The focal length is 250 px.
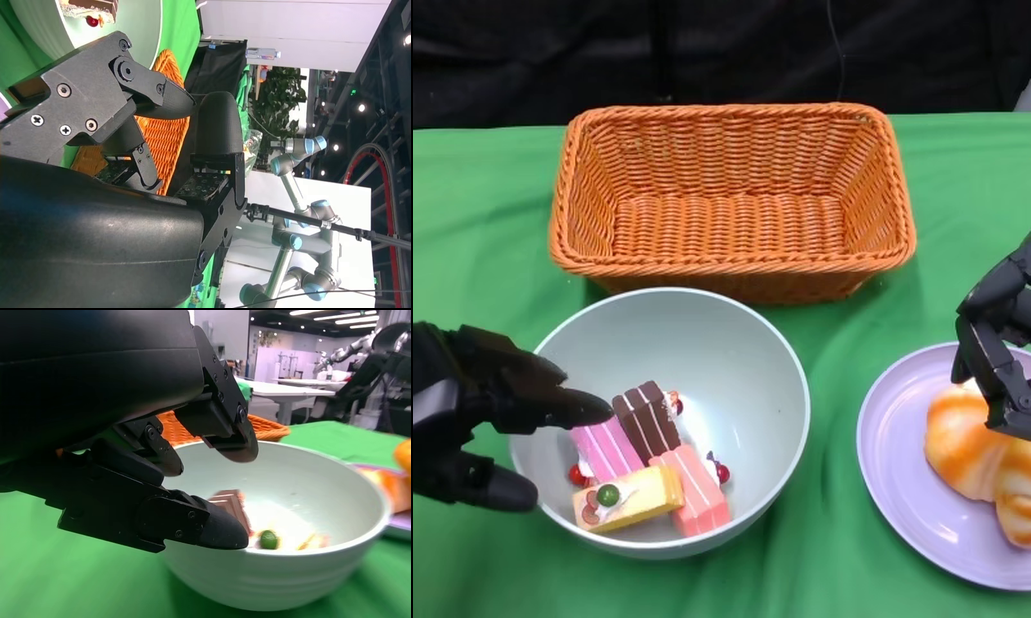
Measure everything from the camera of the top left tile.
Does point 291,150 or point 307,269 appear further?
point 307,269

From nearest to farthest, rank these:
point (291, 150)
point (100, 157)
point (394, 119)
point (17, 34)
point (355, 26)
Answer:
point (17, 34) → point (100, 157) → point (291, 150) → point (355, 26) → point (394, 119)

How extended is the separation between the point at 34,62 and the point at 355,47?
3.03m

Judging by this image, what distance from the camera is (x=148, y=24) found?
1.164 ft

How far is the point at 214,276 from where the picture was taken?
123.8 centimetres

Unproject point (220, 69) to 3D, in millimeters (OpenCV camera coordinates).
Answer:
(56, -415, 1237)

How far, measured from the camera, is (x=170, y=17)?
1.926ft

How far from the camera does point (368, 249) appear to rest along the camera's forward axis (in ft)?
5.81

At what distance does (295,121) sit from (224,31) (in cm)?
272.1

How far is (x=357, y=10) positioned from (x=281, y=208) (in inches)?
74.40

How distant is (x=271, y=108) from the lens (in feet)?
16.61

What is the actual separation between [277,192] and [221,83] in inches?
47.16

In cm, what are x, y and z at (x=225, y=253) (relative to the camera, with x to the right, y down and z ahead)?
(9.1, 53.6, 133.5)

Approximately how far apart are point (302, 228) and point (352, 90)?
212.18 inches

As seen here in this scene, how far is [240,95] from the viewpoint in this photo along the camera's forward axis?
1178mm

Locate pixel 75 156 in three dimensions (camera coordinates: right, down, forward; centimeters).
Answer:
(-19.0, 0.5, 35.4)

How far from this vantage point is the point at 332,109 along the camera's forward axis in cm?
604.3

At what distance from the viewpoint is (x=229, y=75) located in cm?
121.9

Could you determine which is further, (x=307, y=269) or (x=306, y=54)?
(x=306, y=54)

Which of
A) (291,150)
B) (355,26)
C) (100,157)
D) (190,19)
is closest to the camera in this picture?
(100,157)

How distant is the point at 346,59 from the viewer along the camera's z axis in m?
2.73

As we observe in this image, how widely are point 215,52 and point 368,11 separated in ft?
6.01

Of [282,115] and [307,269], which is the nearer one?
[307,269]
